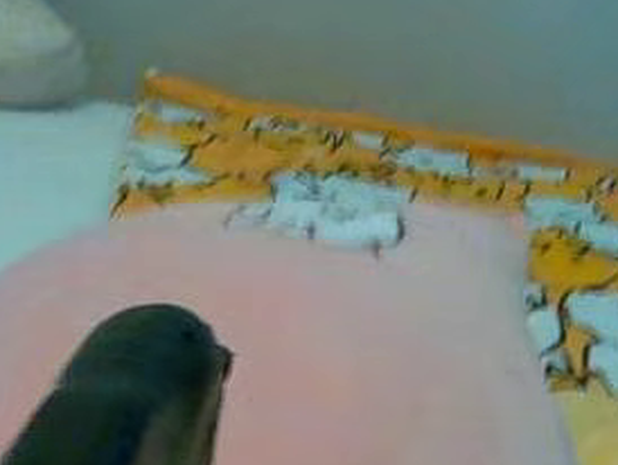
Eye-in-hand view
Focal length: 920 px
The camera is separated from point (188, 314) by 10 cm.
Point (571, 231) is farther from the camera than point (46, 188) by 17 cm.
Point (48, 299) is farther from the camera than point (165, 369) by 24 cm.
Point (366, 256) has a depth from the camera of 34 cm.
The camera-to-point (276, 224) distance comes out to 37 cm.
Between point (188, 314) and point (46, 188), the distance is 78 cm.
